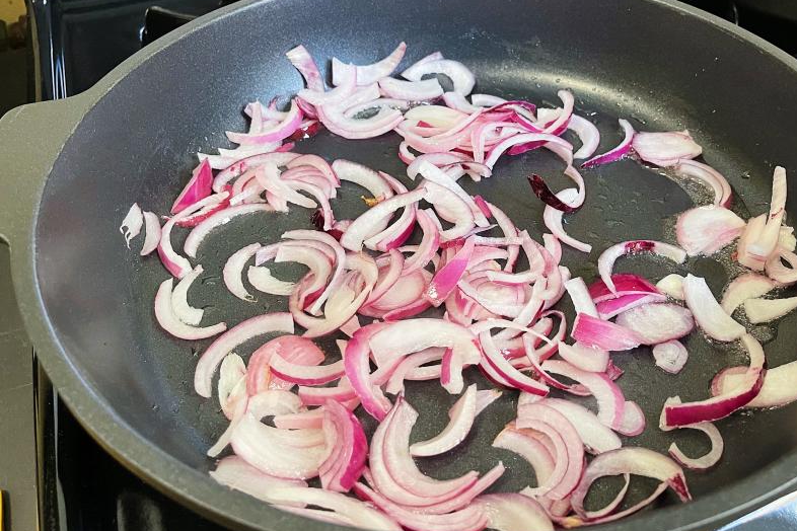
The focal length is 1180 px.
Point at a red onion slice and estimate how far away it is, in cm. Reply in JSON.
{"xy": [338, 507], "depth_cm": 33.5}
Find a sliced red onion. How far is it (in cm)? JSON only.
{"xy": [430, 521], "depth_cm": 33.4}
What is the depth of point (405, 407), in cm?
36.5
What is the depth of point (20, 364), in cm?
36.2
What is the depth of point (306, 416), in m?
0.362
